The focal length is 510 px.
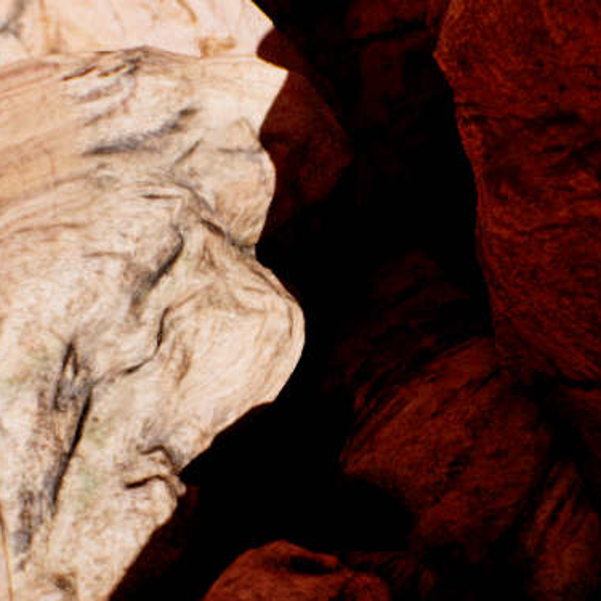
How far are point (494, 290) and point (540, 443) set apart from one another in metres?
4.95

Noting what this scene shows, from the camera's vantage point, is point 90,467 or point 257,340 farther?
point 257,340

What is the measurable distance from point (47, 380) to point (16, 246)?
188 cm

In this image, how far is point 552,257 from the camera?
19.8ft

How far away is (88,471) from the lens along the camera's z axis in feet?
24.5

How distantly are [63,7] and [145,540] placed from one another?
424 inches

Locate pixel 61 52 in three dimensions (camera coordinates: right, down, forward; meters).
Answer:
(-5.00, -5.24, 11.58)

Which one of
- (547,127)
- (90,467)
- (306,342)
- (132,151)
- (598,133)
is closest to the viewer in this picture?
(598,133)

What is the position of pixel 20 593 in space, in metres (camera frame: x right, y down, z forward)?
(-3.17, 3.37, 6.01)

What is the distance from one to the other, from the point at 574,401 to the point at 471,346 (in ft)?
15.2

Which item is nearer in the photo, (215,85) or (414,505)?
(215,85)

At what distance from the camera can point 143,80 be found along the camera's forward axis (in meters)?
9.30

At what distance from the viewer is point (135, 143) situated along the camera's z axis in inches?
341

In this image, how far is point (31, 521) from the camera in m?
6.41

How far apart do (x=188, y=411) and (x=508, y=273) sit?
19.2 ft

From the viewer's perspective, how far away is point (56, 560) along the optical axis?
21.5ft

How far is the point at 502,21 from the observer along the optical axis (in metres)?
5.95

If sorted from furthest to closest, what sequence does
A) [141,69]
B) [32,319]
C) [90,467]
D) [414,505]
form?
[414,505]
[141,69]
[90,467]
[32,319]

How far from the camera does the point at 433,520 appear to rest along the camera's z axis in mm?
10987

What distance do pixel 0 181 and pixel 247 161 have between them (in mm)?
3913

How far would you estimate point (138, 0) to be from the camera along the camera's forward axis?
12.2m

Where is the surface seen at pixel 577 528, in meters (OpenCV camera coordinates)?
(5.57, 4.57, 9.66)

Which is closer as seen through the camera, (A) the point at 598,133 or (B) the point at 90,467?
(A) the point at 598,133
